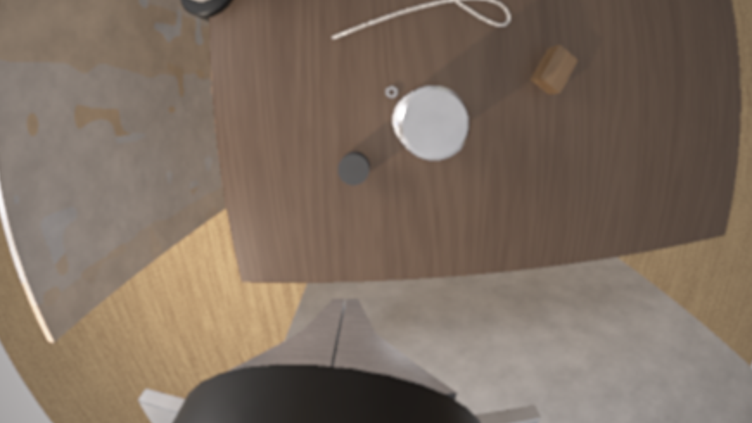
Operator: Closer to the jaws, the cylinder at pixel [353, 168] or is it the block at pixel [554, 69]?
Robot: The cylinder
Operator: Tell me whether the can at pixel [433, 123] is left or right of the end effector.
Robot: Right
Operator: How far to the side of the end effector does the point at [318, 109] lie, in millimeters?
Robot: Left by 56 mm
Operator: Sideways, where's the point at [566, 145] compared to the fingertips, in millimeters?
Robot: Right by 296 mm
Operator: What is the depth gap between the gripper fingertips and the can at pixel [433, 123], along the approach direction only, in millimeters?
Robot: 197 mm
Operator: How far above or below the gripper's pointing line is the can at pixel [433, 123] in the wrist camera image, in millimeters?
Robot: Up by 72 mm
